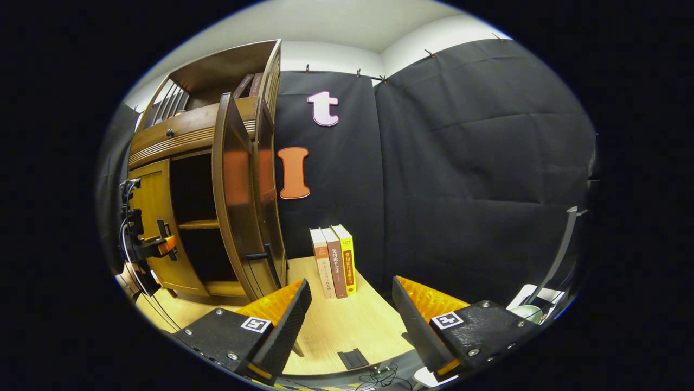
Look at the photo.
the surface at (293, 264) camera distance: 896 millimetres
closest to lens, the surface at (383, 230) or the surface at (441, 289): the surface at (441, 289)
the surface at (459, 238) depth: 676 millimetres
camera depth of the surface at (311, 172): 1013 millimetres
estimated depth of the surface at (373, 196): 1153 millimetres
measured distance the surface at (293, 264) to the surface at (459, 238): 892 millimetres
